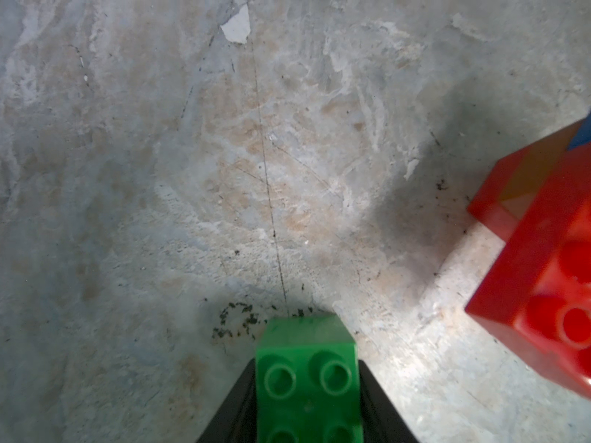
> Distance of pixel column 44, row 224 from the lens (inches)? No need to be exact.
~5 inches.
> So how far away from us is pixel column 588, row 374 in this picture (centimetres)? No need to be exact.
~6 centimetres.
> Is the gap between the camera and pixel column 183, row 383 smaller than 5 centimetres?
No.
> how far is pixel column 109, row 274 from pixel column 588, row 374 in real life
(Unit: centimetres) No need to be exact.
~17 centimetres.
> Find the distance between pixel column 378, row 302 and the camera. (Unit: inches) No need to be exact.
~4 inches.
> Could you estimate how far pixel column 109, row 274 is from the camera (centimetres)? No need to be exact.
~12 centimetres.
